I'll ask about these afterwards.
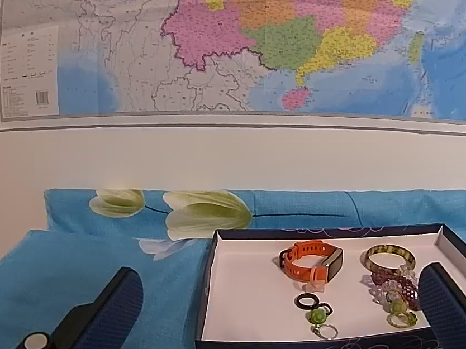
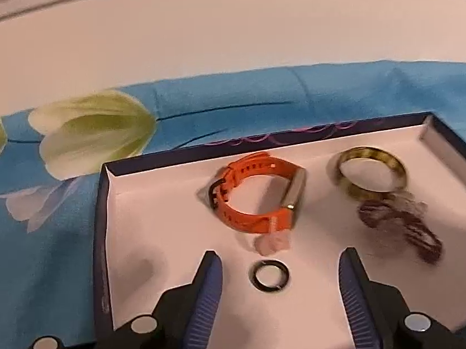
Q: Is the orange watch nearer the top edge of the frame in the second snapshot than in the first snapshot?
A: yes
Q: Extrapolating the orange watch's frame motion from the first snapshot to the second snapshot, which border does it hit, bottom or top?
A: top
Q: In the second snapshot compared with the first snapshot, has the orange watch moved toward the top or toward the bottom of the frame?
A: toward the top
